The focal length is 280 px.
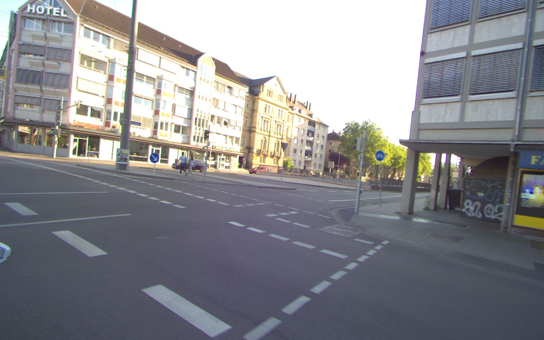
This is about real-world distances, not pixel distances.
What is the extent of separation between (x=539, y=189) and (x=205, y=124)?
45995 mm

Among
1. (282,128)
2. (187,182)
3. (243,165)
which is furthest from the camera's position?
(282,128)

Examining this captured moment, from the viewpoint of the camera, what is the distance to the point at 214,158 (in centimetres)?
5812

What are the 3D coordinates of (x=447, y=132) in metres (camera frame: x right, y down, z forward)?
(7.45, -1.86, 11.93)

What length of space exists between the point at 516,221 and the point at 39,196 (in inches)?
625

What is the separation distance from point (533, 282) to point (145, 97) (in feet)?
147

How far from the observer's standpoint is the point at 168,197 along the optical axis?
1050cm

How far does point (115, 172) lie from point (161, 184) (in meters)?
4.05

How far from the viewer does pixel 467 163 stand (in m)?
20.7

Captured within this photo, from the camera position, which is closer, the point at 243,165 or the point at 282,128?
the point at 243,165

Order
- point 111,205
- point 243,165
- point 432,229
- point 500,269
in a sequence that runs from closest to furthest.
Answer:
point 500,269 → point 111,205 → point 432,229 → point 243,165

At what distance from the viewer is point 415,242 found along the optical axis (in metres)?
7.83

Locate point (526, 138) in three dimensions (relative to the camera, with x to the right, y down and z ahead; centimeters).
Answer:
(926, -136, 1020)

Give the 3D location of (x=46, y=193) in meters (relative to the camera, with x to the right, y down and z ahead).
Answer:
(-6.74, 0.47, 8.32)

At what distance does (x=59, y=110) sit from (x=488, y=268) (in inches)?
1547

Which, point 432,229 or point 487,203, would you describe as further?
point 487,203

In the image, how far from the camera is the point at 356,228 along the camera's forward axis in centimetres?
907

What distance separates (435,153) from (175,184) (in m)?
13.1

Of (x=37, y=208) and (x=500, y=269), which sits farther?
(x=37, y=208)

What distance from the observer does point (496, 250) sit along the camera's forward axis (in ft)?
25.2

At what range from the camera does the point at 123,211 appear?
721 centimetres

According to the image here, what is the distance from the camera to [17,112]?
33.8m

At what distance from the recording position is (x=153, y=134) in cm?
4291
